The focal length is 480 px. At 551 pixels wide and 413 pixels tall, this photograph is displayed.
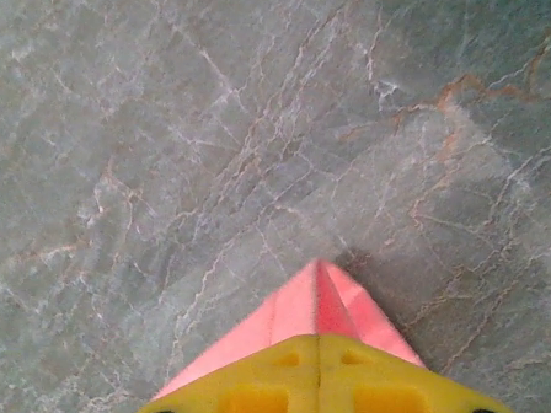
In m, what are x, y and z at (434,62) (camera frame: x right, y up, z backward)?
(0.054, 0.049, -0.155)

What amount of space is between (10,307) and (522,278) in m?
0.21

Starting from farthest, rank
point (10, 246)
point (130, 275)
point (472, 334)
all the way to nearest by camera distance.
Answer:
point (10, 246)
point (130, 275)
point (472, 334)

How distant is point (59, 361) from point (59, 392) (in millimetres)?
13

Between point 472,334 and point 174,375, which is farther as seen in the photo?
point 174,375

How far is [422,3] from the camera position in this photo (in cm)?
15.6

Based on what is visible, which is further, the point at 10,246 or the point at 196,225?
the point at 10,246

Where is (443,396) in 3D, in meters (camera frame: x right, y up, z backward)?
(0.023, -0.026, -0.066)

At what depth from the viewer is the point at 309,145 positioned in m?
0.17

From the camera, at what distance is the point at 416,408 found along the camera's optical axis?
0.07 m

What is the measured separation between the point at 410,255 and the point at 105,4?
0.536ft

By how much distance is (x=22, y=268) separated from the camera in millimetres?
223

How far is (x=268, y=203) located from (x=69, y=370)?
0.373 ft

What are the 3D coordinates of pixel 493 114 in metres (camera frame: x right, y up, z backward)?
(0.071, 0.030, -0.148)

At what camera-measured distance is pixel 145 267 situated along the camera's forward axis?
0.20 meters

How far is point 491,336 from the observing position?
0.15m

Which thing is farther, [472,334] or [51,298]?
[51,298]

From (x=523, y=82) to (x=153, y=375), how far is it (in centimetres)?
17.3

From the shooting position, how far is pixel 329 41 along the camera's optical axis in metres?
0.17

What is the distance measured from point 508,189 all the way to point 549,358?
0.05m

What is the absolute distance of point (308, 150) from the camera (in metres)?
0.17

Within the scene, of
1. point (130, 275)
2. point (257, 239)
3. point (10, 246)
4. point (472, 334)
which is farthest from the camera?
point (10, 246)

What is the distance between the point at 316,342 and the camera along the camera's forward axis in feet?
0.28
